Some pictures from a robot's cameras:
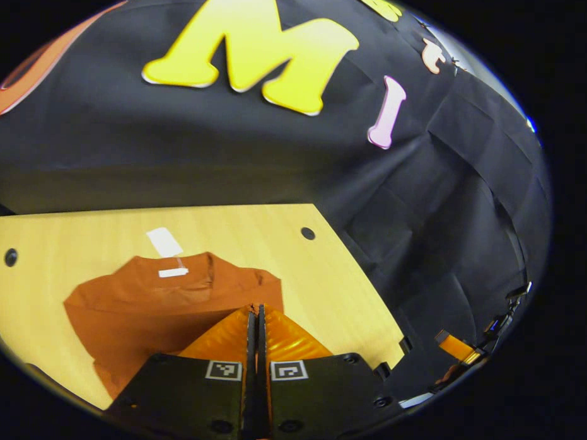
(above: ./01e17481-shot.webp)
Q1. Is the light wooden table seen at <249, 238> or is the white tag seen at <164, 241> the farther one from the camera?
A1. The light wooden table

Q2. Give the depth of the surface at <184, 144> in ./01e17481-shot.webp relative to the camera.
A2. 312 mm

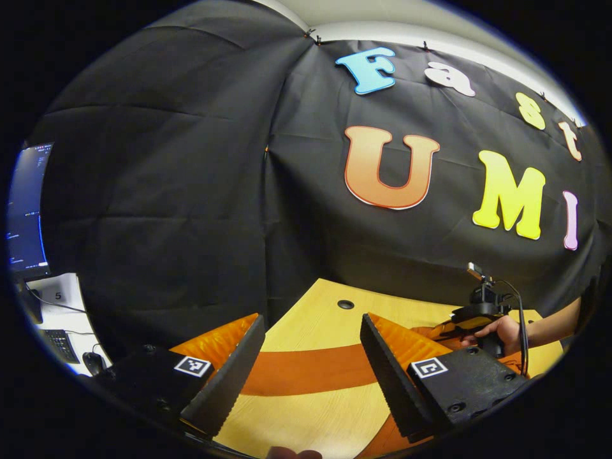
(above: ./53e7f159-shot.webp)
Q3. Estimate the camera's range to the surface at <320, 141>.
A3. 657 mm

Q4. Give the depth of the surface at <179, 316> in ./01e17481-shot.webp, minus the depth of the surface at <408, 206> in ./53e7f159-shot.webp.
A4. -311 mm

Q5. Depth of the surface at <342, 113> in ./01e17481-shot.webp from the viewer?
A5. 422 mm

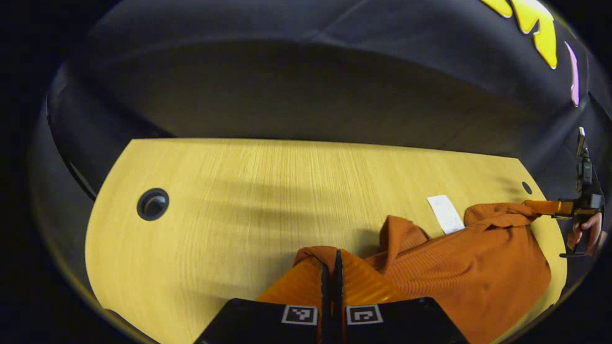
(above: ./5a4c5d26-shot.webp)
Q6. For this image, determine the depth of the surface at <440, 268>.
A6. 166 mm

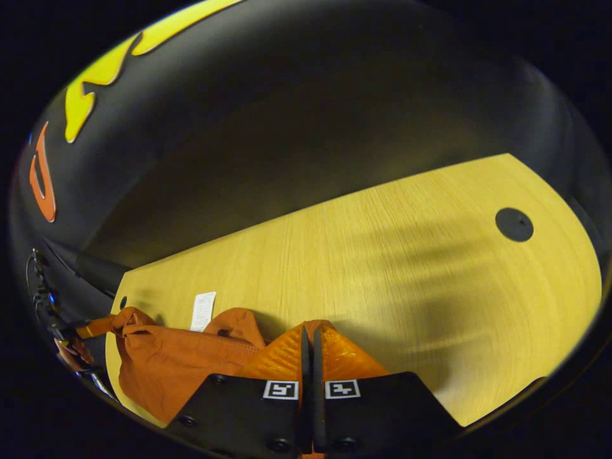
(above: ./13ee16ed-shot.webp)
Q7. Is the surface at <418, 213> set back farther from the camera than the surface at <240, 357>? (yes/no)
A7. Yes

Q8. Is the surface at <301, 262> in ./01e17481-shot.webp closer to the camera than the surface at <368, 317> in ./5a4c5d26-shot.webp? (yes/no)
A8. No

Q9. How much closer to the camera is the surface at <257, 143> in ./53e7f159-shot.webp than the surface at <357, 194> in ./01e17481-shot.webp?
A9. 192 mm

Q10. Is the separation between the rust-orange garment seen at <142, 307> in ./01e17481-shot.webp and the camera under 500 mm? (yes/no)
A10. Yes

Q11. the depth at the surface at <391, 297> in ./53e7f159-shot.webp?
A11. 650 mm

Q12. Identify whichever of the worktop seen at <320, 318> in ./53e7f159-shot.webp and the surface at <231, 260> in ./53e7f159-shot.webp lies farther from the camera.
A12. The surface at <231, 260> in ./53e7f159-shot.webp

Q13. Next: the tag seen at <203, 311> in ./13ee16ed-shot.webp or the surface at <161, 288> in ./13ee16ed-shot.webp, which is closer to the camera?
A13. The tag seen at <203, 311> in ./13ee16ed-shot.webp

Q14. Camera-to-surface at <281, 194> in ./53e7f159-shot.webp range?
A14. 722 mm

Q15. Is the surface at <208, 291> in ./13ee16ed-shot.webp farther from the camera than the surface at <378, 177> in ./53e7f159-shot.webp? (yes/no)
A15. No

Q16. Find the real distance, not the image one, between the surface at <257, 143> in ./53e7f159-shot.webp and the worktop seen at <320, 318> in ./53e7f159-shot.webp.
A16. 671 mm

